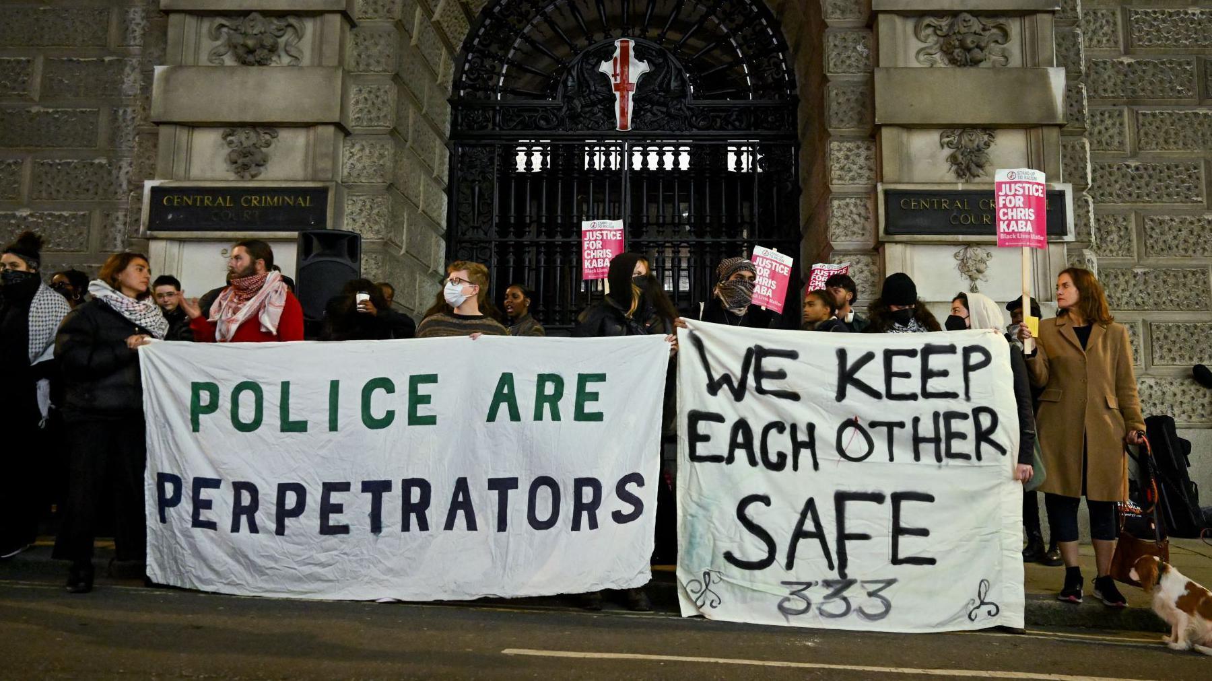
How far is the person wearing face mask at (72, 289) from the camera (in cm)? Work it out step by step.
Endpoints: (55, 272), (84, 301)
True span ≈ 31.9 cm
Apparent span = √((84 - 55)² + (301 - 272)²) = 41 px
Focal length ≈ 1020 px
Distance = focal length × true span / apparent span = 1020 × 31.9 / 41 = 793.6 cm
